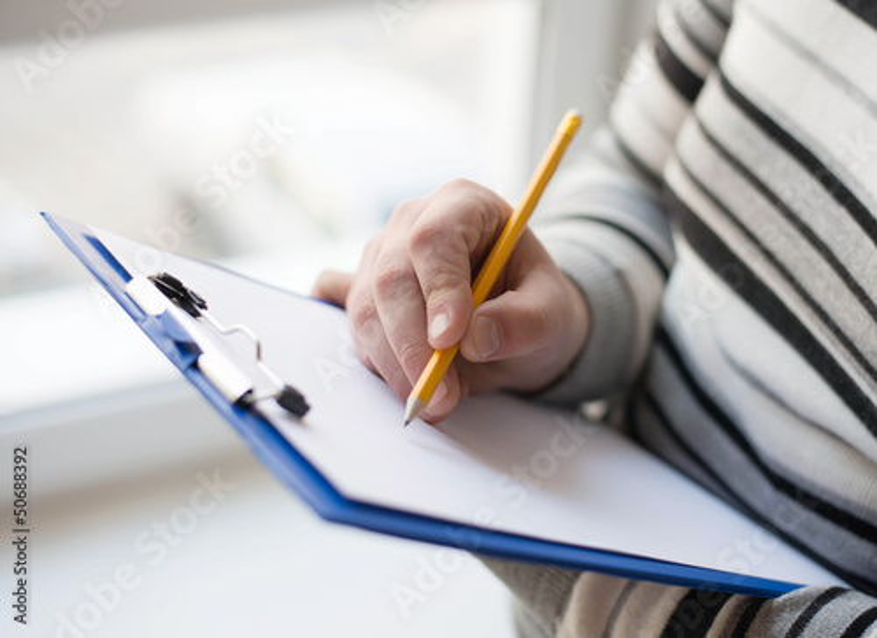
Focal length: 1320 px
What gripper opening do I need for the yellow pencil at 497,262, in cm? Probably around 0.6 centimeters.
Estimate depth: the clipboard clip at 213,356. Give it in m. Estimated at 0.460 meters.
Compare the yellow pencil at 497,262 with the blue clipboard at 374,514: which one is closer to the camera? The closer one is the blue clipboard.
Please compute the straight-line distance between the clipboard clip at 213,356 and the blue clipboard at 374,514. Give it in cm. Best guess: 9.2 centimeters.
